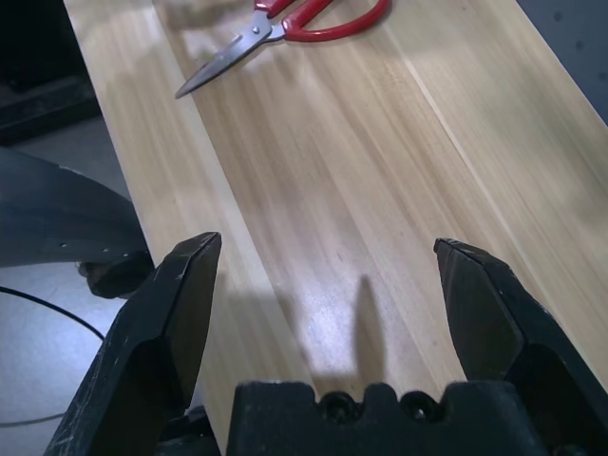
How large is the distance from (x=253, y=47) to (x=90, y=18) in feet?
0.352

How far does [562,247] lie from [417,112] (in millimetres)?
114

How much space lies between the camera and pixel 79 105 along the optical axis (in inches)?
32.50

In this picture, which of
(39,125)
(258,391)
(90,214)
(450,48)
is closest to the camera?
(258,391)

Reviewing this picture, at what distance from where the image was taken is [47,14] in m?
0.740

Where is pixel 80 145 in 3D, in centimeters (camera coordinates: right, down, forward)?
(-49.8, -18.2, 85.8)

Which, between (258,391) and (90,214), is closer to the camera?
(258,391)

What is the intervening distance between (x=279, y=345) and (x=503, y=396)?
0.453 ft

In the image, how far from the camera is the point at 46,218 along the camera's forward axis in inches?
11.56

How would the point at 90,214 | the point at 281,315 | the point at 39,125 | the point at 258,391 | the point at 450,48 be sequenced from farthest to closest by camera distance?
1. the point at 39,125
2. the point at 90,214
3. the point at 450,48
4. the point at 281,315
5. the point at 258,391

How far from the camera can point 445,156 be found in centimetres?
22.5

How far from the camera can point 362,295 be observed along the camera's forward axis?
0.649 feet

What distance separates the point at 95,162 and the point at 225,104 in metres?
0.741

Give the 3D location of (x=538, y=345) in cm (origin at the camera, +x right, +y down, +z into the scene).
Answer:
(4.9, 2.5, 7.6)

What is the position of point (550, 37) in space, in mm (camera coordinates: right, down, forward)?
(170, -126, 250)

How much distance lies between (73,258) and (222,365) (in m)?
0.252

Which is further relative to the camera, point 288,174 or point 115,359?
point 288,174

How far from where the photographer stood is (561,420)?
2.81 inches

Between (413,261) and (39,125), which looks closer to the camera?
(413,261)

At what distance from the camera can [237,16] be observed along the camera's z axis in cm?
25.0

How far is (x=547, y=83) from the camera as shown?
243 millimetres

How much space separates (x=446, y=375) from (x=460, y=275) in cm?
10.1

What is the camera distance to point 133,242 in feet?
1.318
